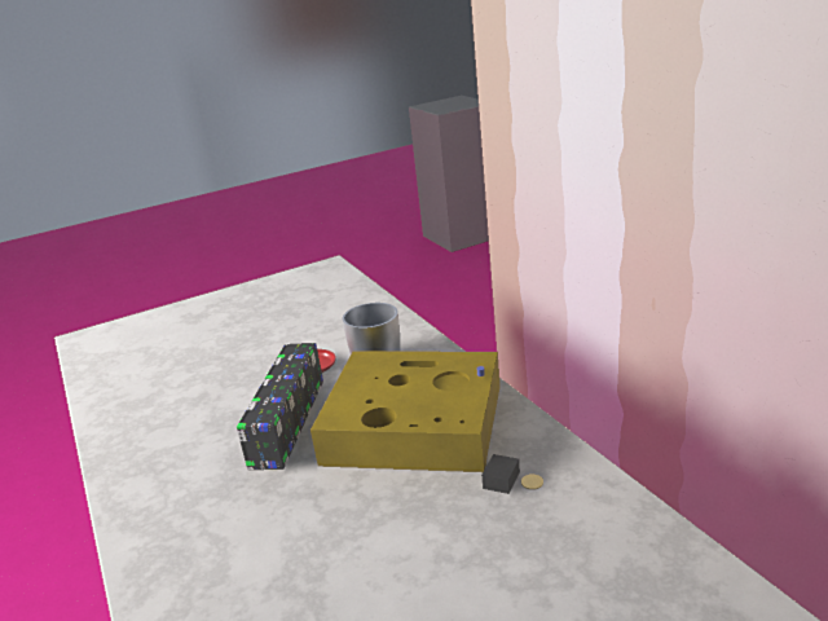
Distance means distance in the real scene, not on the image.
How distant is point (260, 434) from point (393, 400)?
About 0.17 m.

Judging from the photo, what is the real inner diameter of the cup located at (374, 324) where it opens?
About 0.08 m.

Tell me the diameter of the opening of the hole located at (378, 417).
About 0.04 m.

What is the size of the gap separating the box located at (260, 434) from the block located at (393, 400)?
About 0.04 m.

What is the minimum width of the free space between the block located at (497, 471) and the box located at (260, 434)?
About 0.25 m.

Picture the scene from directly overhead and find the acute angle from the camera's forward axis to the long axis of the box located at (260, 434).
About 11°.

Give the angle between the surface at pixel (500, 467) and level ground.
About 0°.

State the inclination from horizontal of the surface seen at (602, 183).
About 90°.

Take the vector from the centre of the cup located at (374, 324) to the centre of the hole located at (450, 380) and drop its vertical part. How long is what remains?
About 0.20 m.

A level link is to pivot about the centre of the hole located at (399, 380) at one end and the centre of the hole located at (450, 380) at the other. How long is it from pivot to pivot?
About 0.07 m.

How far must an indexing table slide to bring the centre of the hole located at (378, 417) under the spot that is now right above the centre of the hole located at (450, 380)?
About 0.11 m.

